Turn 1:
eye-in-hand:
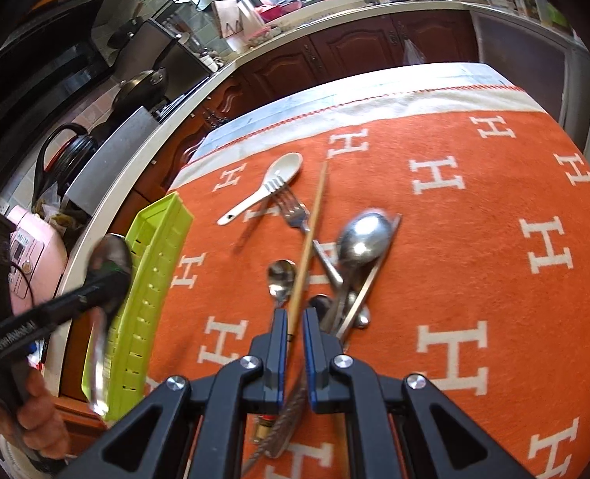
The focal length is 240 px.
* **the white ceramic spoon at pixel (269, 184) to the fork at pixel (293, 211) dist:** 49 millimetres
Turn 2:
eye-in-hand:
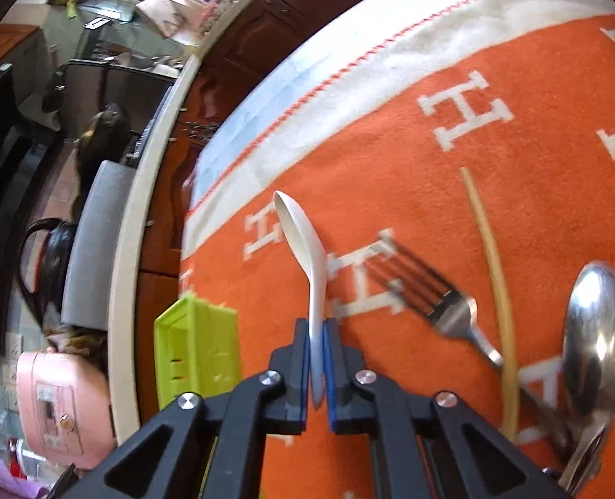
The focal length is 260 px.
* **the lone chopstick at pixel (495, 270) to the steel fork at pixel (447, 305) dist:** 26 millimetres
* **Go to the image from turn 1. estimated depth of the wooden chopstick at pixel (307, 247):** 187 millimetres
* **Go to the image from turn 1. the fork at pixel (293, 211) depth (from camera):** 226 millimetres
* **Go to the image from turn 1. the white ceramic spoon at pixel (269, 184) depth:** 252 millimetres
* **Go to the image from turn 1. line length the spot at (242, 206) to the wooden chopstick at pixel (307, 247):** 82 millimetres
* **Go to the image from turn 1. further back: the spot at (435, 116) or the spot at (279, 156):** the spot at (279, 156)
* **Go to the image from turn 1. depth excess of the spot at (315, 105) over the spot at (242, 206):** 126 millimetres
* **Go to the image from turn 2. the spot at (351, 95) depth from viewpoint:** 177 millimetres
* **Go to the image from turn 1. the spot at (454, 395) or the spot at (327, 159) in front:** the spot at (454, 395)
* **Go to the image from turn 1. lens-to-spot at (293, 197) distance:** 235 millimetres
